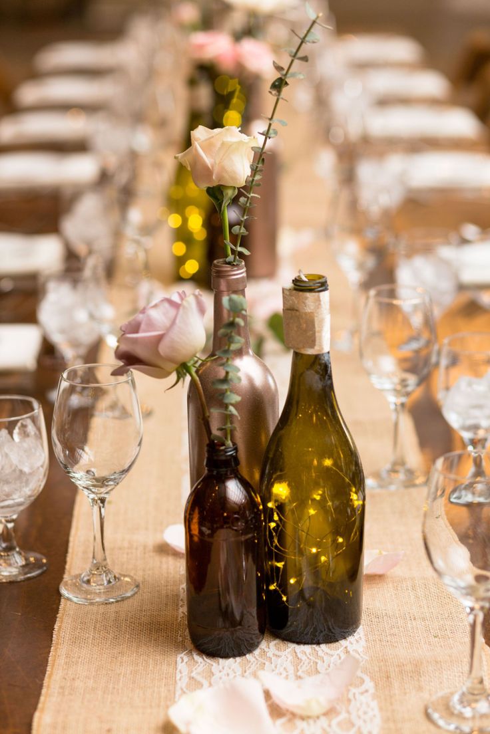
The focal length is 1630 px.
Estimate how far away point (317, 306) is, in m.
1.25
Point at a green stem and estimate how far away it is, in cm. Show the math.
Location: (266, 136)
Edge pixels: (233, 262), (317, 15)
Apparent size = √((317 - 233)² + (262 - 15)²) = 261 px
Physical size ≈ 20.3 cm
Depth = focal length × physical size / apparent size = 1630 × 20.3 / 261 = 126.8 cm
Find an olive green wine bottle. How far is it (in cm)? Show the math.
Location: (311, 488)
Edge pixels: (307, 276), (317, 641)
Apparent size = √((317 - 307)² + (641 - 276)²) = 365 px
Physical size ≈ 29.5 cm
Depth = focal length × physical size / apparent size = 1630 × 29.5 / 365 = 131.7 cm
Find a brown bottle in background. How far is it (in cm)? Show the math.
Location: (249, 387)
Edge pixels: (222, 260), (255, 489)
Apparent size = √((255 - 222)² + (489 - 260)²) = 231 px
Physical size ≈ 19.0 cm
Depth = focal length × physical size / apparent size = 1630 × 19.0 / 231 = 134.1 cm
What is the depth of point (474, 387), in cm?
158.8
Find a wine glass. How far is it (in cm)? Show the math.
Location: (98, 461)
Edge pixels: (96, 364), (98, 602)
Apparent size = √((98 - 96)² + (602 - 364)²) = 238 px
Physical size ≈ 20.2 cm
Depth = focal length × physical size / apparent size = 1630 × 20.2 / 238 = 138.3 cm
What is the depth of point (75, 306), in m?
1.96
